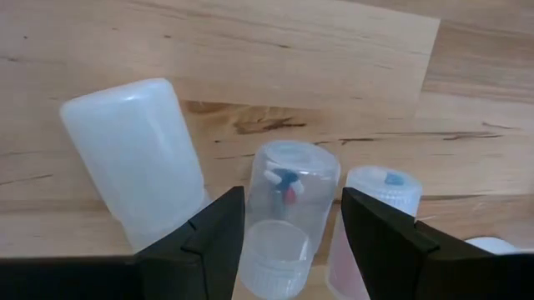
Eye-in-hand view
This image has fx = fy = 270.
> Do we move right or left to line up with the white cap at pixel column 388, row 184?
Right.
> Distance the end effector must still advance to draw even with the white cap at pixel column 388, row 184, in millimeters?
About 13 millimeters.
